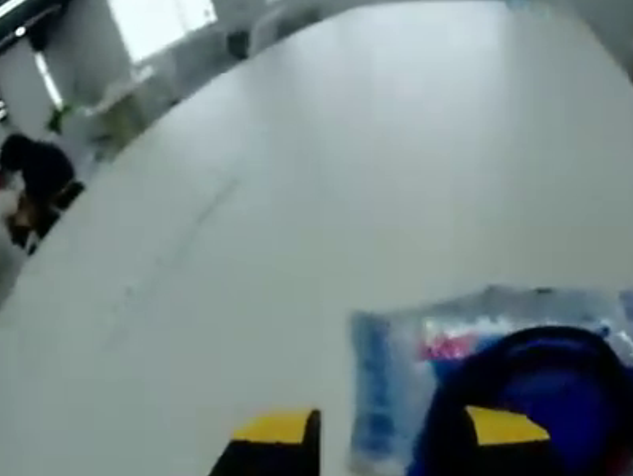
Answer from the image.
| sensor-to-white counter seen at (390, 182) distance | 33.8 cm. |
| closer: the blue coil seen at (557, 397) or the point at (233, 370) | The blue coil seen at (557, 397). |
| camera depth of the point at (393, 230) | 28.9 cm. |
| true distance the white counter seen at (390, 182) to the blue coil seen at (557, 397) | 26.0 cm. |
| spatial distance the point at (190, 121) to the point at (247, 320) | 65.3 cm. |
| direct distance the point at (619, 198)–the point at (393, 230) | 23.2 cm. |
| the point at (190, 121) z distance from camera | 75.6 cm. |
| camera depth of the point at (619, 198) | 22.8 cm. |
